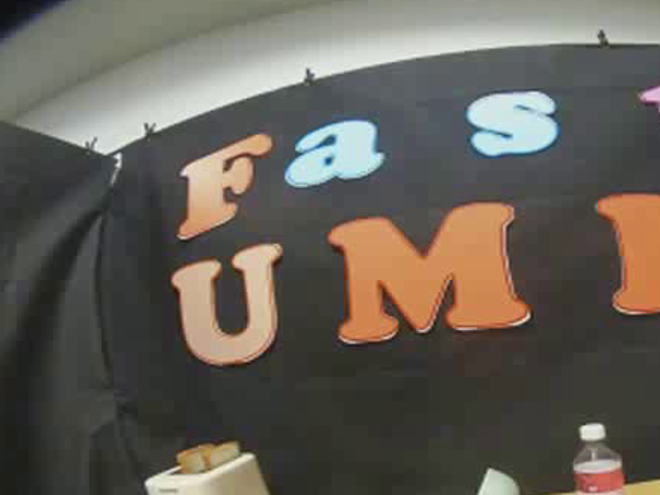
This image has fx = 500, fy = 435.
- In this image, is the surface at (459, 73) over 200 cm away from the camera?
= Nope
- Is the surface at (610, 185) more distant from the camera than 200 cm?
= Nope
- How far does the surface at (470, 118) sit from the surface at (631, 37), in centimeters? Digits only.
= 45.6
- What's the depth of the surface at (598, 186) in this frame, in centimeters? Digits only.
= 79.5
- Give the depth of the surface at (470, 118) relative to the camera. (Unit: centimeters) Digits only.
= 92.7
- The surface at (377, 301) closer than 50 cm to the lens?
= Nope
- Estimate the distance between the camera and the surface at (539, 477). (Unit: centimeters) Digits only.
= 68.4
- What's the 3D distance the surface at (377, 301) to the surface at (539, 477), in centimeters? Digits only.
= 45.5
